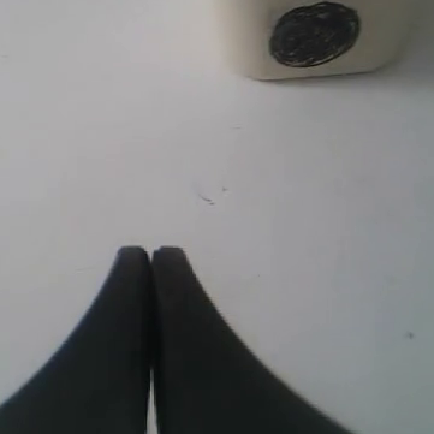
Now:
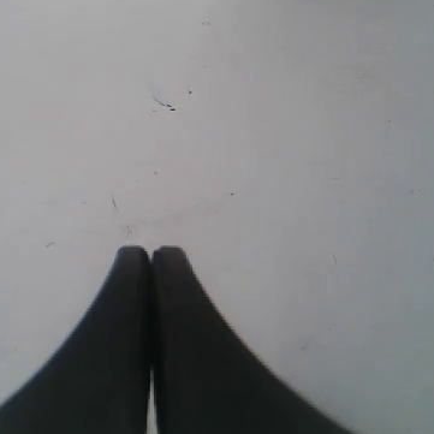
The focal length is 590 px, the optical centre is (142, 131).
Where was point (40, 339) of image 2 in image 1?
hidden
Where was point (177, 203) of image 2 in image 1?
[217, 283]
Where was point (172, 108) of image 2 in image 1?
[211, 203]
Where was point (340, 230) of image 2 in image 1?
[337, 307]
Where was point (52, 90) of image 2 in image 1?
[119, 187]
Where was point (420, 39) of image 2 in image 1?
[405, 145]
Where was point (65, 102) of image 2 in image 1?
[130, 198]
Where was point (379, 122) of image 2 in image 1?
[369, 218]
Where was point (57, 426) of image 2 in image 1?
on the gripper
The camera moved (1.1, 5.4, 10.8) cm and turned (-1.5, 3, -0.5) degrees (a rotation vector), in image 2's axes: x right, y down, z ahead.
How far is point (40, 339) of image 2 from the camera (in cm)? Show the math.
Match in image 1: hidden, so can't triangulate
Estimated depth ≈ 23.6 cm
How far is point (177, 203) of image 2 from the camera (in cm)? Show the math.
Match in image 1: (217, 283)
Lens distortion: small
Corrected for the turn = (217, 283) rotated by (1.5, -3, 0.5) degrees = (184, 266)
Shift in y = 266 - 203 = 63 px
Pixels from centre = 266 - 131 = 135 px
Depth = (focal length · move down - pixels from centre · move ahead) / shift = (590 · 5.4 - 135 · 10.8) / 63 = (3186 - 1458) / 63 = 1728 / 63 = 27.4 cm
